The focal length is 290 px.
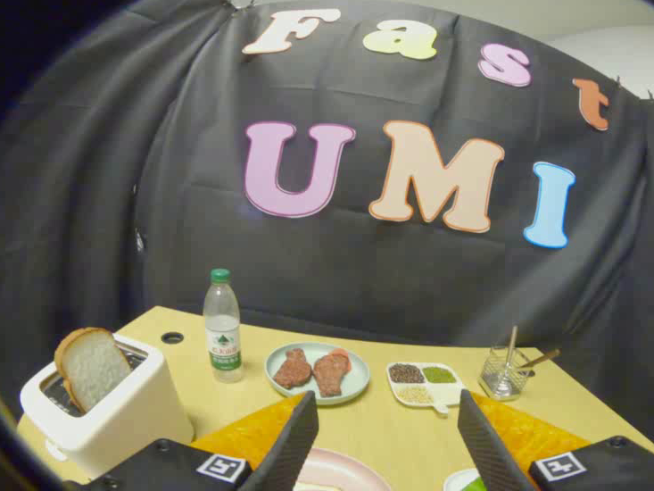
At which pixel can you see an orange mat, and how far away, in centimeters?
[533,437], 6.3 centimeters

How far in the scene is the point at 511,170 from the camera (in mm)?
748

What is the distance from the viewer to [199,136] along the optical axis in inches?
31.26

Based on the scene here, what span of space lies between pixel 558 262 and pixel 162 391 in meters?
1.055

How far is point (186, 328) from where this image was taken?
660 millimetres

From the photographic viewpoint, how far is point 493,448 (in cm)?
6.5

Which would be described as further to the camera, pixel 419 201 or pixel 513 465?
pixel 419 201

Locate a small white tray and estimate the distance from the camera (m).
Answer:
(455, 490), 0.222 m

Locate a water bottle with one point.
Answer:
[222,326]

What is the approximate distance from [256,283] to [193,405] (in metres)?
0.488

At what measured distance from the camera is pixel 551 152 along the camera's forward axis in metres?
0.724

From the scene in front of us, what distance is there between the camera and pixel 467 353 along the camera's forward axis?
0.668m

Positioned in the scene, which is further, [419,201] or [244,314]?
[244,314]

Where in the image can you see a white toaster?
(120, 417)

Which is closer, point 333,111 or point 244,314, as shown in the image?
point 333,111

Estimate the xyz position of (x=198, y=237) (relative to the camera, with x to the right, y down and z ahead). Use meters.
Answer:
(-0.392, -0.037, 0.829)

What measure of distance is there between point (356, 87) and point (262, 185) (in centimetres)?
42.6

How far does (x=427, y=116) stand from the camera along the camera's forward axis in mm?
751

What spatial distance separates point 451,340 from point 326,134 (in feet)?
2.661

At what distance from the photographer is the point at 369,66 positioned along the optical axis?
0.750 m

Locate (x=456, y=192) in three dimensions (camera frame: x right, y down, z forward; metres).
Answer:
(0.359, -0.184, 0.768)
